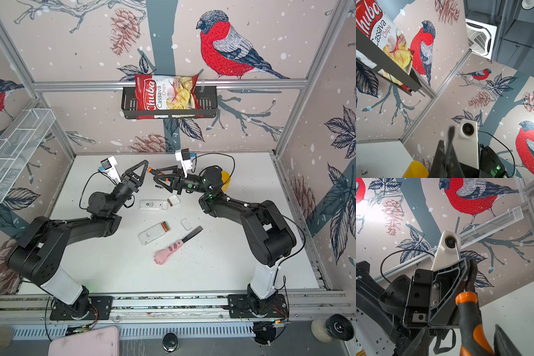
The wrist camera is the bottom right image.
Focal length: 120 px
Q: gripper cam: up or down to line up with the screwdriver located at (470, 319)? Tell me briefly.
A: Up, in the camera frame.
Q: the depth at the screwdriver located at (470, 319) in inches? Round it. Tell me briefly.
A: The camera is 4 inches from the screwdriver located at (470, 319).
